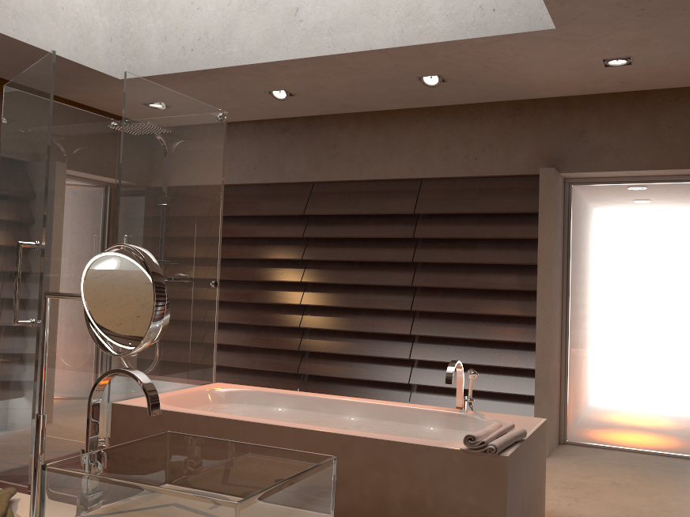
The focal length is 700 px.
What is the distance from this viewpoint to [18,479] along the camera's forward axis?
3.38 meters

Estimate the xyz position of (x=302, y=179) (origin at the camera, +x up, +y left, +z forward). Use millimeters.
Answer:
(682, 363, 6010)

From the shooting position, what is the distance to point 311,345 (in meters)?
5.83

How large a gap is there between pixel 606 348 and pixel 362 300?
1.89 meters

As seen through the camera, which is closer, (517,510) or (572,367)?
(517,510)

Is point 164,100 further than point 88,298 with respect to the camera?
Yes

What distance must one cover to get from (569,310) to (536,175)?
1.04 meters

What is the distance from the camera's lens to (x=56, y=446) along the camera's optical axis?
14.4ft

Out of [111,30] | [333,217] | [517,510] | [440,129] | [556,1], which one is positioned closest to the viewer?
[517,510]

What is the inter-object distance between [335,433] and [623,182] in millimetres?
3274

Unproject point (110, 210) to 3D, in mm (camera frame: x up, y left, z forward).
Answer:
(324, 1586, 4759)

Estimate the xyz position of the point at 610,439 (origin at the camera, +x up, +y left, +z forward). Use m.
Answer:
(-1.33, -1.94, 5.13)

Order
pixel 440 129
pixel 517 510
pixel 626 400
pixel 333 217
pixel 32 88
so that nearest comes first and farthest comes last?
pixel 517 510
pixel 32 88
pixel 626 400
pixel 440 129
pixel 333 217

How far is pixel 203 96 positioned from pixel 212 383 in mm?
2182

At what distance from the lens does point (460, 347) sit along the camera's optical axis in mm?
5327

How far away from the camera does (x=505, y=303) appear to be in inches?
204

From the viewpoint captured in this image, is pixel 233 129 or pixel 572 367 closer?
pixel 572 367

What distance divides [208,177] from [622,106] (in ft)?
9.60

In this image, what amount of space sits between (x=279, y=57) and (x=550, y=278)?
235cm

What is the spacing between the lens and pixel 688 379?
492cm

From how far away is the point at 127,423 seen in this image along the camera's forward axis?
352 centimetres

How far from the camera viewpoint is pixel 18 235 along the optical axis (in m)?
3.61

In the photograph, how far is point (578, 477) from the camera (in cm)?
433
